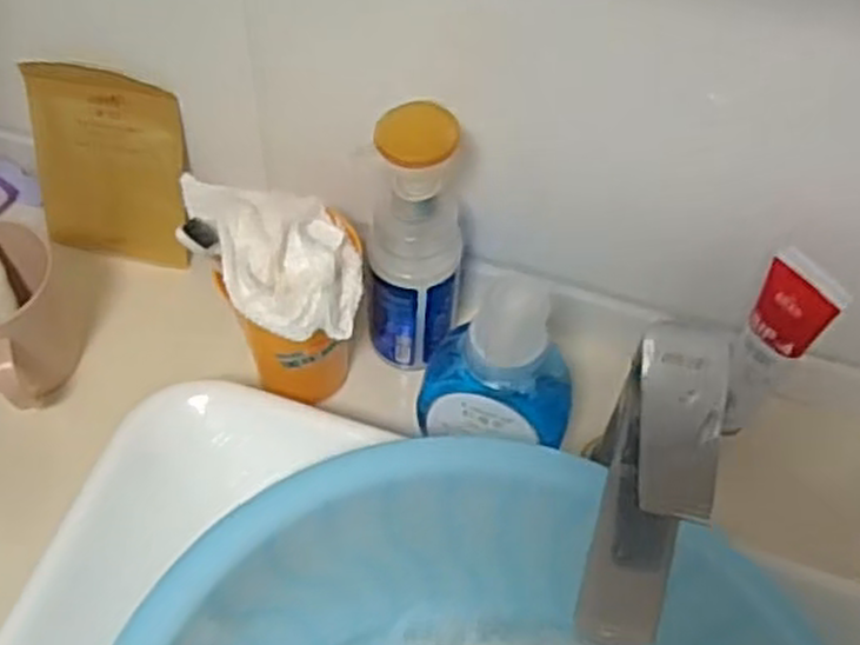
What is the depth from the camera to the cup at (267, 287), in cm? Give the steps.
Edges: (275, 192), (277, 395)
Real size parallel to the image plane ≈ 12.5 cm
Size in the image = √((277 − 275)² + (395 − 192)²) = 203 px
Focal length ≈ 930 px
Distance = focal length × real size / size in the image = 930 × 12.5 / 203 = 57.3 cm
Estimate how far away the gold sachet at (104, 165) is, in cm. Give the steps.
Edges: (101, 68), (101, 254)
Real size parallel to the image plane ≈ 13.0 cm
Size in the image = 254 − 68 = 186 px
Distance = focal length × real size / size in the image = 930 × 13.0 / 186 = 65.0 cm
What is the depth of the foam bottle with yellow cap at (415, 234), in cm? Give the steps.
Edges: (413, 101), (413, 370)
Real size parallel to the image plane ≈ 16.1 cm
Size in the image = 370 − 101 = 269 px
Distance = focal length × real size / size in the image = 930 × 16.1 / 269 = 55.7 cm
